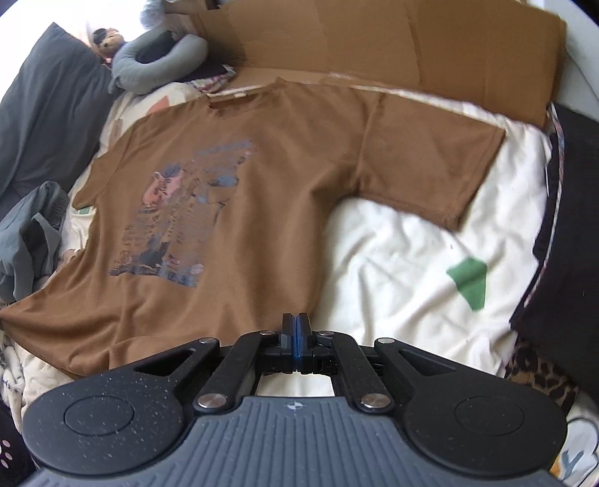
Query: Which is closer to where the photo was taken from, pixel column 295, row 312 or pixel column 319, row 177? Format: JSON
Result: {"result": "pixel column 295, row 312"}
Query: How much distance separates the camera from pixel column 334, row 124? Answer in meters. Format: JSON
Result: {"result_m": 0.367}
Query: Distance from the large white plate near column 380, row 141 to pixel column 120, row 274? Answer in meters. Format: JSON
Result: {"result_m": null}
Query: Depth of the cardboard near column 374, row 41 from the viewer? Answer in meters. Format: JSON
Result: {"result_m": 0.369}
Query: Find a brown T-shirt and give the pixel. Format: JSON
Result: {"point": [261, 180]}
